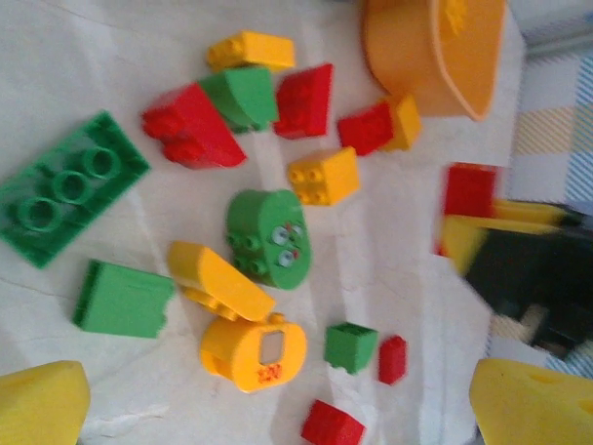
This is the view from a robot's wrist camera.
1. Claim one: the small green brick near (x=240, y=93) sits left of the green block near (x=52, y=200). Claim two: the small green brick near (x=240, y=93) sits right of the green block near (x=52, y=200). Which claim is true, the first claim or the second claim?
The second claim
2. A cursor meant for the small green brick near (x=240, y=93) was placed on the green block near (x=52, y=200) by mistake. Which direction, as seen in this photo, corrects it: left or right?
Right
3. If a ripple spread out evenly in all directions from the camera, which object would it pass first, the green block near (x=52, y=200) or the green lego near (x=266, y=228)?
The green block
